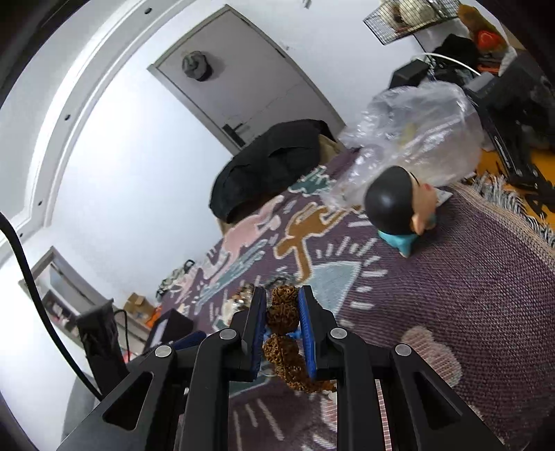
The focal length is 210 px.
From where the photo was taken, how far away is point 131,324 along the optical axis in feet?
7.024

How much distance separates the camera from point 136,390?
4.6cm

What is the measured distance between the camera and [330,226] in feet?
1.070

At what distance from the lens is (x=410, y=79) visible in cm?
19.7

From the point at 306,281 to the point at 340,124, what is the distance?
1703mm

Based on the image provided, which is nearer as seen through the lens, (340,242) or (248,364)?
(248,364)

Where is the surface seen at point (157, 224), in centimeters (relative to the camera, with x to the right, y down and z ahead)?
(-118.5, -13.6, 181.1)

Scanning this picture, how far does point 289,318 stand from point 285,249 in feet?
0.850

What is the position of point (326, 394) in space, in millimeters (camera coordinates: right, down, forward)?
(39, 136, 147)

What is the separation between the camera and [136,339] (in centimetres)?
225.4

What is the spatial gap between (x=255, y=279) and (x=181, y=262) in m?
1.939

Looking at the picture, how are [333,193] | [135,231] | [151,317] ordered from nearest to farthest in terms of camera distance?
[333,193], [135,231], [151,317]

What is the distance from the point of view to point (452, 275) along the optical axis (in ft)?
0.458

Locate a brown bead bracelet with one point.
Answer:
[282, 314]

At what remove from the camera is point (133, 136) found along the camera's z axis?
1379mm

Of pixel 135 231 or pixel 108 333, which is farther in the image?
pixel 135 231

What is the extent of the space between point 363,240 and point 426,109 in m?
0.184

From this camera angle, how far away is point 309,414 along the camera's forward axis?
141 millimetres
